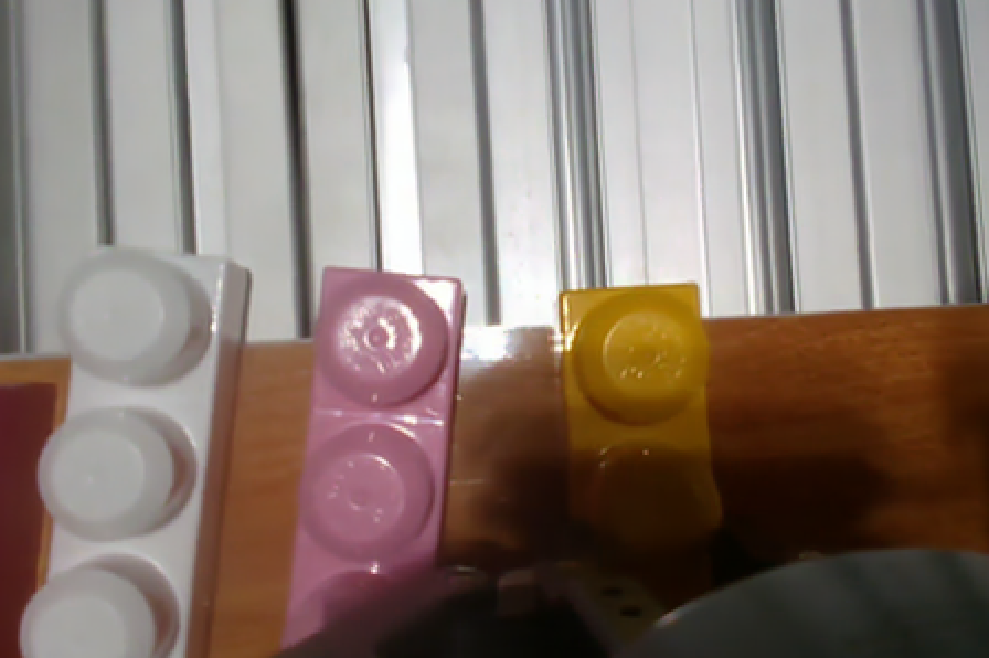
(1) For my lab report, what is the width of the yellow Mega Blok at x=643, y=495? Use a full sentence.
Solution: To grasp the yellow Mega Blok at x=643, y=495, the gripper must open about 2.9 cm.
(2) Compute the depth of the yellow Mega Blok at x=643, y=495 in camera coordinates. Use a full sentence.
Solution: The camera is separated from the yellow Mega Blok at x=643, y=495 by 19.2 cm.
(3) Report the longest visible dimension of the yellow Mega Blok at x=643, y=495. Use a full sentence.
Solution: The longest visible dimension of the yellow Mega Blok at x=643, y=495 is 5.3 cm.
